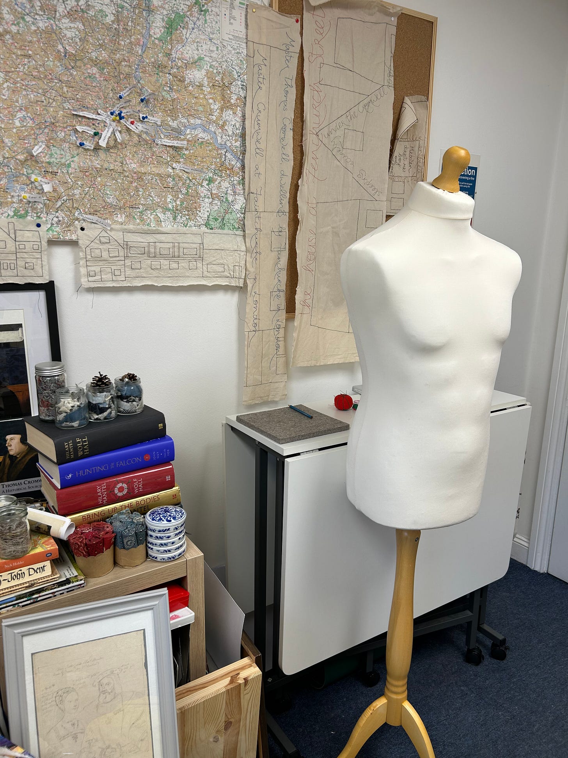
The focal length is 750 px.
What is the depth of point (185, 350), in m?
1.762
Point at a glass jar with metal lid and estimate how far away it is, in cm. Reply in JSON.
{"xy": [48, 386], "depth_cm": 138.9}
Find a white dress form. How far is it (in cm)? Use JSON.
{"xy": [426, 359], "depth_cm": 128.0}
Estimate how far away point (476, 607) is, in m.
1.968
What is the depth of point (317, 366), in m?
1.996
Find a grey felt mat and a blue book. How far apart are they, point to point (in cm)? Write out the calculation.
Grey felt mat: pixel (291, 423), depth ≈ 166.3 cm
Blue book: pixel (109, 463), depth ≈ 135.1 cm
Difference across the image ≈ 33.3 cm
Depth difference = 166.3 - 135.1 = 31.2 cm
Distance = sqrt(difference across the image^2 + depth difference^2) = sqrt(33.3^2 + 31.2^2) = 45.6 cm
